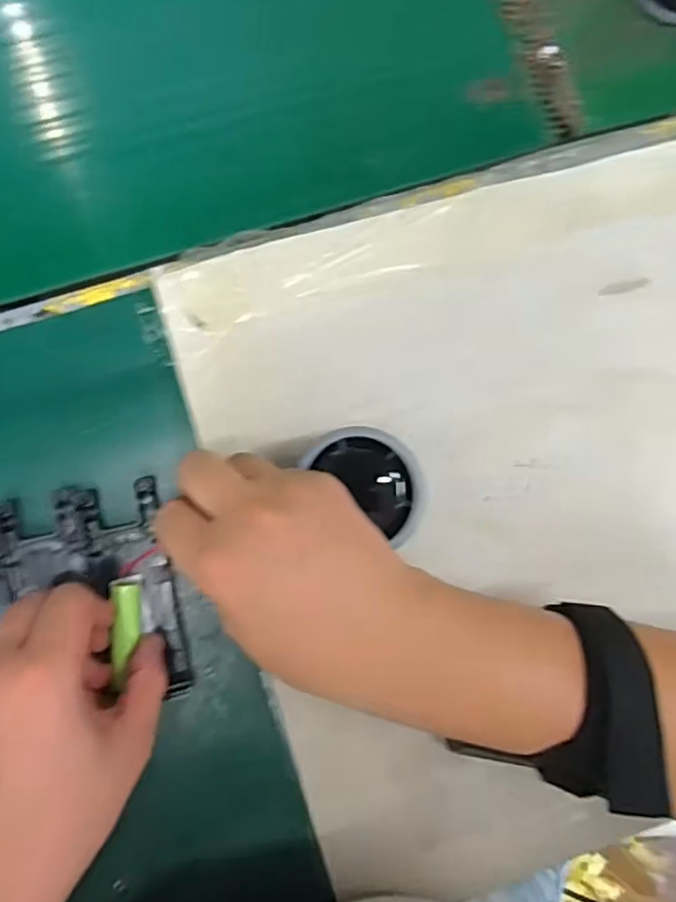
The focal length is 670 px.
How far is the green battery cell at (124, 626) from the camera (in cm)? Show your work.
Endpoints: (121, 578), (120, 690)
Physical span ≈ 5.3 cm
Span in the image = √((121 - 120)² + (690 - 578)²) = 112 px
Distance from the camera = focal length · physical span / span in the image = 670 · 5.3 / 112 = 31.7 cm
